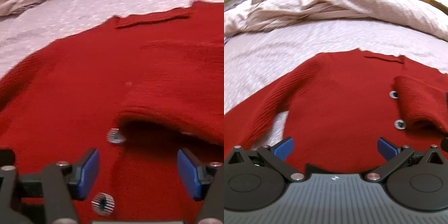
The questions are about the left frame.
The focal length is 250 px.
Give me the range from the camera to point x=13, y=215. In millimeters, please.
62 millimeters

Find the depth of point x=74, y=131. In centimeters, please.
28.6 centimeters

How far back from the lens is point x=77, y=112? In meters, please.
0.302 meters

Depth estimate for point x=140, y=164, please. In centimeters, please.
22.7 centimeters

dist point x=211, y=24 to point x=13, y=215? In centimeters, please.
32.2 centimeters

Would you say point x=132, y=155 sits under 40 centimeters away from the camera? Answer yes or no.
Yes

